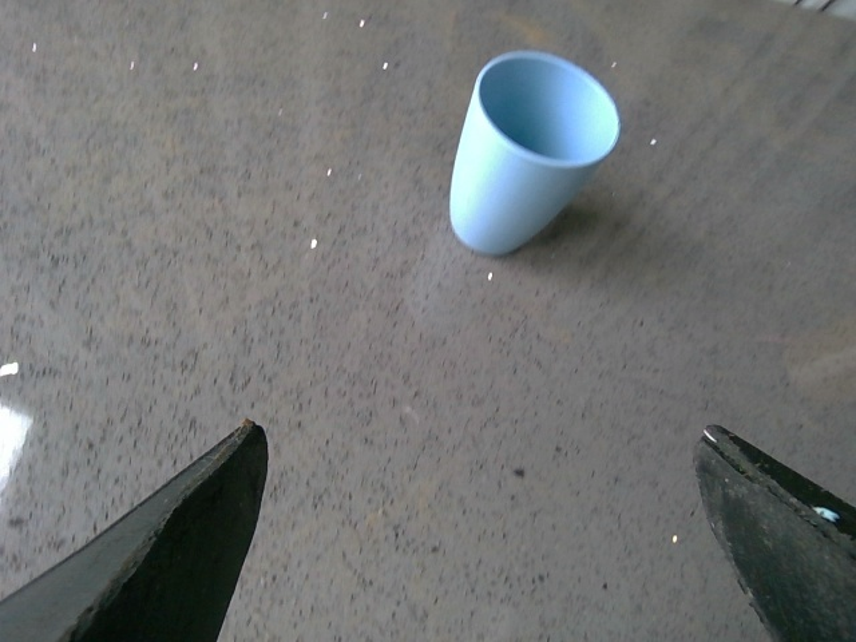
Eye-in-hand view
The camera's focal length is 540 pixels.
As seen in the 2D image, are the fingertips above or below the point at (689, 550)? Above
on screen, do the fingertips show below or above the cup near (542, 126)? Below
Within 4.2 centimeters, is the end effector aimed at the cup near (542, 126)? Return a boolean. False
